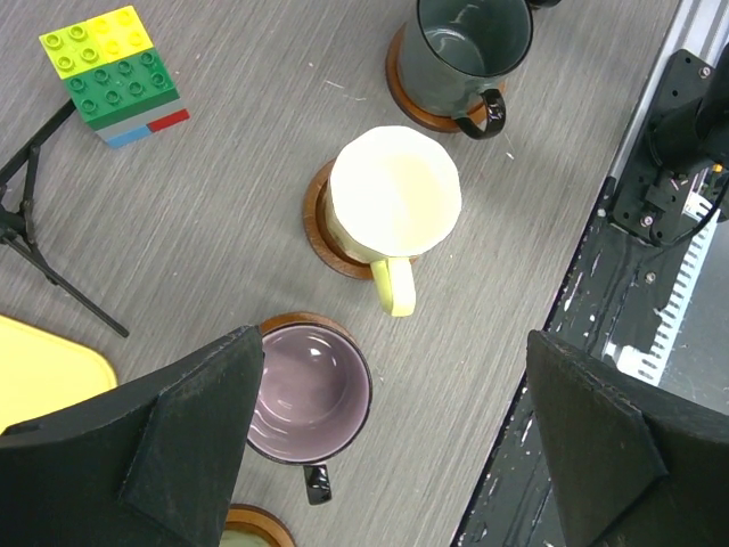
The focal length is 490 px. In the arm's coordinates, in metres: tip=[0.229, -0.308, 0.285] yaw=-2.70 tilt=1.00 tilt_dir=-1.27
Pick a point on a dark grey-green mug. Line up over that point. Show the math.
Dark grey-green mug: at (466, 42)
Where the gripper would land: (340, 333)
Error right in the picture ~ 0.116 m
Error up in the picture ~ 0.256 m
Picture right, in the arm's axes = (cos(yaw), sin(yaw)) = (cos(-2.70), sin(-2.70)) = (-0.904, -0.427)
Picture up, in the arm's axes = (-sin(yaw), cos(yaw)) = (0.427, -0.904)
Move = error right * picture right + error up * picture up = 0.116 * (-0.904, -0.427) + 0.256 * (0.427, -0.904) = (0.004, -0.281) m
Target = tip + move = (0.229, -0.308) + (0.004, -0.281) = (0.233, -0.589) m
Length of the move = sqrt(0.004**2 + (-0.281)**2) = 0.281 m
Lined up to begin with (within 0.02 m)? 0.281 >= 0.02, so no
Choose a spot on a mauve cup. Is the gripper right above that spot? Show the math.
Mauve cup: at (311, 409)
Where the gripper would land: (340, 333)
Error right in the picture ~ -0.015 m
Error up in the picture ~ -0.058 m
Picture right, in the arm's axes = (cos(yaw), sin(yaw)) = (cos(-2.70), sin(-2.70)) = (-0.904, -0.427)
Picture up, in the arm's axes = (-sin(yaw), cos(yaw)) = (0.427, -0.904)
Move = error right * picture right + error up * picture up = -0.015 * (-0.904, -0.427) + (-0.058) * (0.427, -0.904) = (-0.011, 0.059) m
Target = tip + move = (0.229, -0.308) + (-0.011, 0.059) = (0.218, -0.249) m
Length of the move = sqrt((-0.011)**2 + 0.059**2) = 0.060 m
Lined up (within 0.02 m)? 0.060 >= 0.02, so no
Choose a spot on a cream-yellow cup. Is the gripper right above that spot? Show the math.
Cream-yellow cup: at (392, 199)
Where the gripper would land: (340, 333)
Error right in the picture ~ 0.029 m
Error up in the picture ~ 0.082 m
Picture right, in the arm's axes = (cos(yaw), sin(yaw)) = (cos(-2.70), sin(-2.70)) = (-0.904, -0.427)
Picture up, in the arm's axes = (-sin(yaw), cos(yaw)) = (0.427, -0.904)
Move = error right * picture right + error up * picture up = 0.029 * (-0.904, -0.427) + 0.082 * (0.427, -0.904) = (0.009, -0.087) m
Target = tip + move = (0.229, -0.308) + (0.009, -0.087) = (0.238, -0.395) m
Length of the move = sqrt(0.009**2 + (-0.087)**2) = 0.087 m
Lined up (within 0.02 m)? 0.087 >= 0.02, so no
